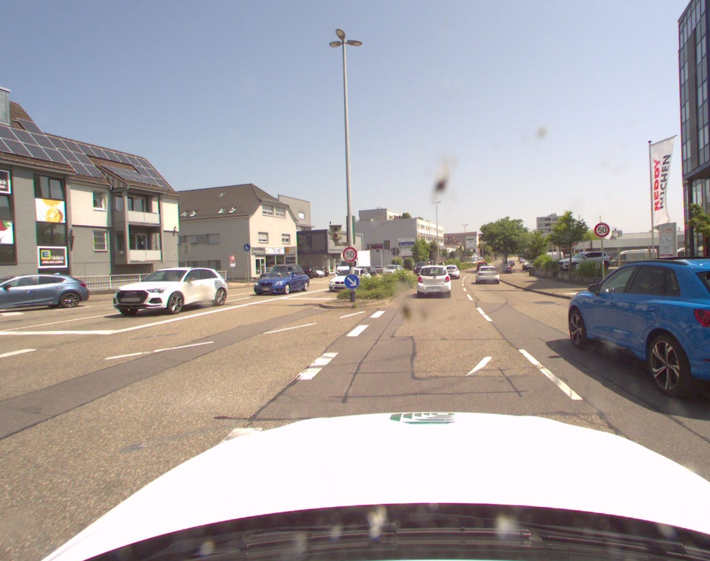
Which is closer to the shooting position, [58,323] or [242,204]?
[58,323]

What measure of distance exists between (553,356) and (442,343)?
216 cm

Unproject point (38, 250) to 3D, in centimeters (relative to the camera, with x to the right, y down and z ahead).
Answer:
(-1932, -193, 2825)

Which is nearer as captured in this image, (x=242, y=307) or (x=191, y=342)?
(x=191, y=342)

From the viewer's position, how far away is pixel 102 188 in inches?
1346

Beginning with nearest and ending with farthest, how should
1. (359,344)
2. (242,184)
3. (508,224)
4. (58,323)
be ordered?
(359,344) → (58,323) → (242,184) → (508,224)

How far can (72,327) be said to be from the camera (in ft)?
40.2

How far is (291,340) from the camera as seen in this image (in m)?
8.71

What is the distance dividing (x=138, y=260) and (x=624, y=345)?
3673cm

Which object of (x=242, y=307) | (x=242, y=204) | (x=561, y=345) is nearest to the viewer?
(x=561, y=345)

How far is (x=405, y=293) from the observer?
21.7 meters

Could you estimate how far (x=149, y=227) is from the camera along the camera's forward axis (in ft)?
121

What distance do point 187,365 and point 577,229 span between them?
28172mm

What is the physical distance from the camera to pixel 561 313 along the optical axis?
11.3m

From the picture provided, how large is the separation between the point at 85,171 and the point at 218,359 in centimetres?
3314

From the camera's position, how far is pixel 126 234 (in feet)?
113

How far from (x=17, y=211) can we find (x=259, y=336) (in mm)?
25796

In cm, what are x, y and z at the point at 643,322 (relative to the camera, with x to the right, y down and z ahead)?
(369, 55, 458)

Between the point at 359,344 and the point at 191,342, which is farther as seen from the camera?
the point at 191,342

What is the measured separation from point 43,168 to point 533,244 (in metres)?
42.4

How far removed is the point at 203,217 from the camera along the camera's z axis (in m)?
52.1

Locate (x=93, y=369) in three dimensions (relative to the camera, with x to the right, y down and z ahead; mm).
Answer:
(-3899, 1330, 6888)

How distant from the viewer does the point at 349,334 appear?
9150 mm
